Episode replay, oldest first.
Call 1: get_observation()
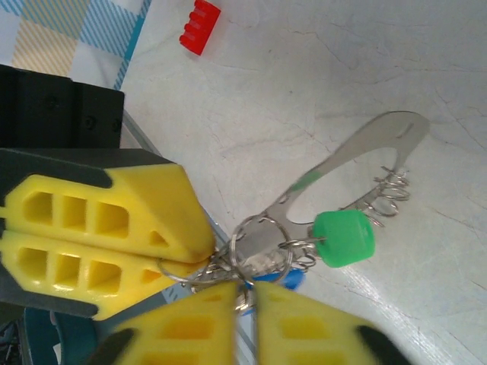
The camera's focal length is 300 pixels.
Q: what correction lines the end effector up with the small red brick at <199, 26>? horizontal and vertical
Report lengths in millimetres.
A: left: 57, up: 85
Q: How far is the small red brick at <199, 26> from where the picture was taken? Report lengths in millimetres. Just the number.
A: 392
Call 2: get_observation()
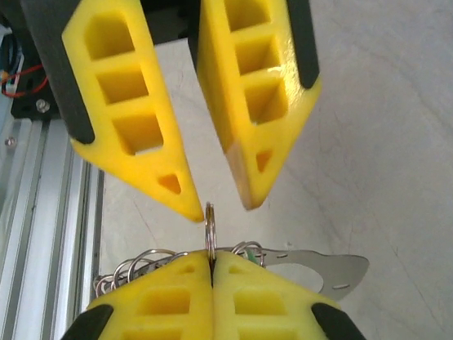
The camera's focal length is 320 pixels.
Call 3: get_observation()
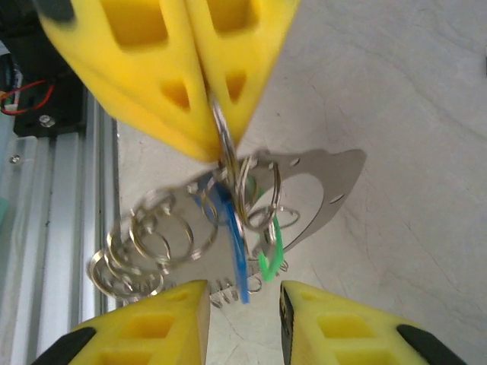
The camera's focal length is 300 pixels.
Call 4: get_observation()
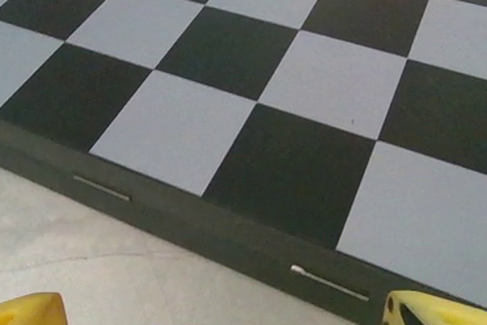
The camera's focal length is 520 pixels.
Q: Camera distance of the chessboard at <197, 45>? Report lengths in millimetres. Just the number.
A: 191
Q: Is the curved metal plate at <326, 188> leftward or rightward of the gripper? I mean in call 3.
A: right
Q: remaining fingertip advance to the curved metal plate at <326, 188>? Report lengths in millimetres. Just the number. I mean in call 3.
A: 189
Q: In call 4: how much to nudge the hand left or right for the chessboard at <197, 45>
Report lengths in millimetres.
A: left: 9
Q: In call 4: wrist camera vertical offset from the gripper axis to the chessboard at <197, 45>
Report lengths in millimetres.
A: up: 15
